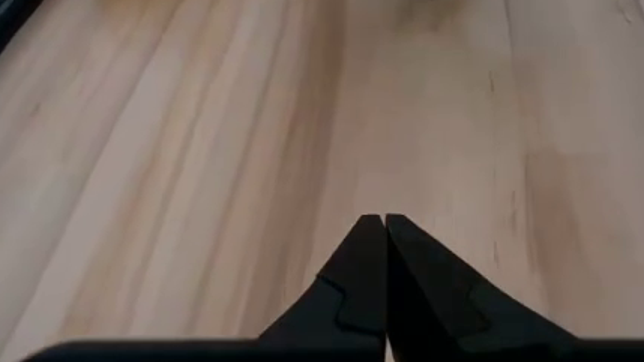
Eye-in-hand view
Q: Are the camera and the spot at pixel <424, 39> separated by more than 200 millimeters?
A: yes
Q: From this vantage point, how far off is the spot at pixel <83, 232>?
A: ~275 millimeters
Q: Which one is closer up, the spot at pixel <410, 98> or the spot at pixel <3, 69>?
A: the spot at pixel <410, 98>
Q: Calculate the distance from the spot at pixel <410, 98> to the spot at pixel <424, 39>.
A: ~56 millimeters
Q: depth of the spot at pixel <45, 281>
A: ~260 millimeters
Q: Estimate the distance from the camera to the spot at pixel <382, 111>.
A: ~298 millimeters
